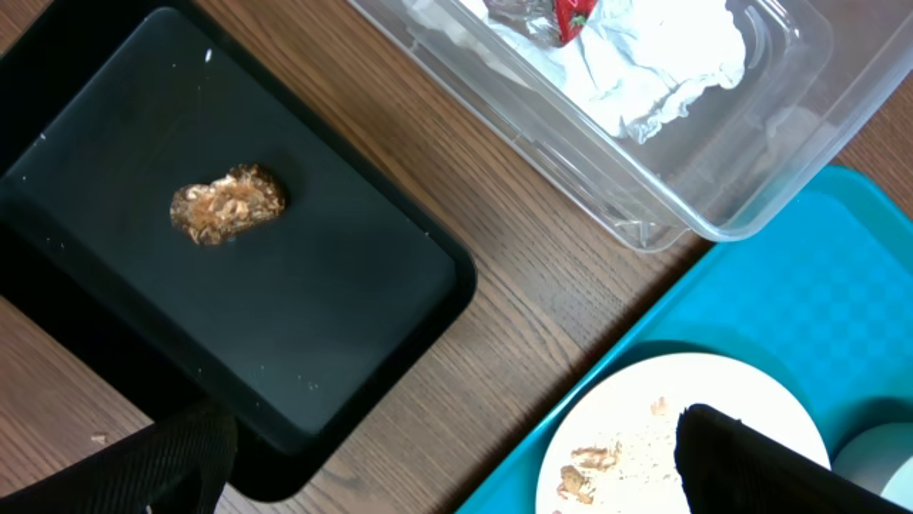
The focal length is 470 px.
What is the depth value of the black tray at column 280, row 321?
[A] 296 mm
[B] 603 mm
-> [A]
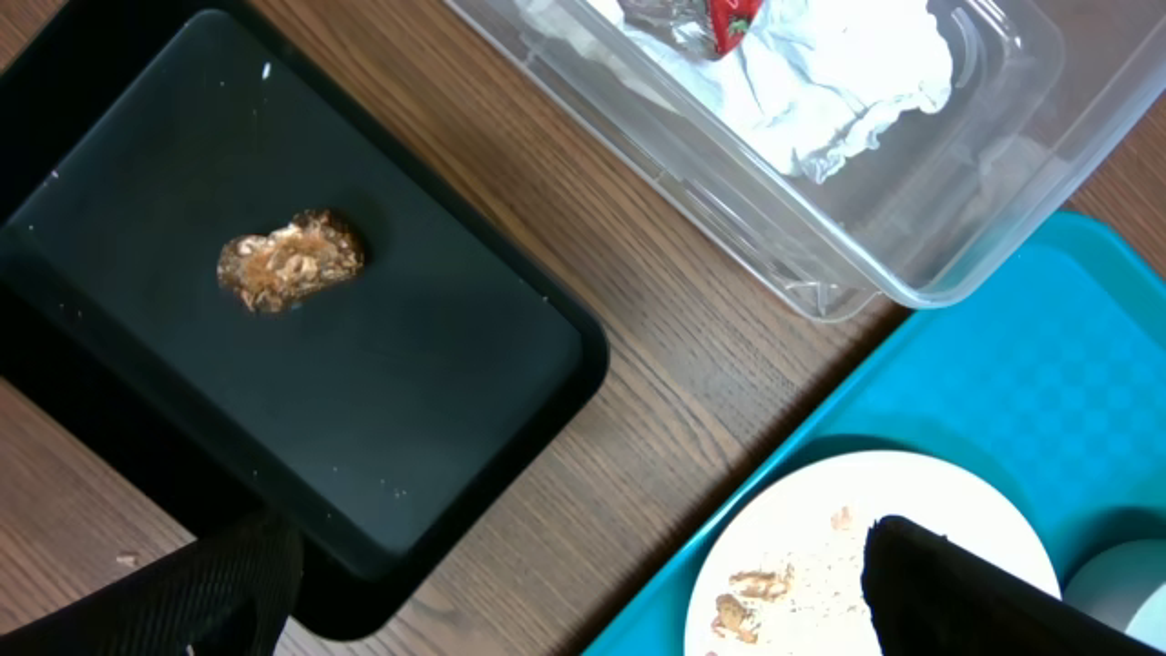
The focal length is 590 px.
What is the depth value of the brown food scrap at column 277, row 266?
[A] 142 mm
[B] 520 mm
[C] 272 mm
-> [C]
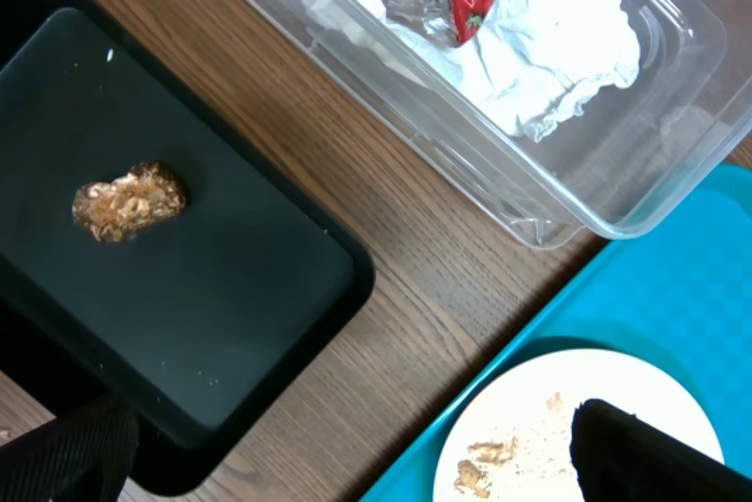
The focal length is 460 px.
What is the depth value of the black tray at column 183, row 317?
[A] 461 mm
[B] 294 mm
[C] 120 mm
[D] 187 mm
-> [B]
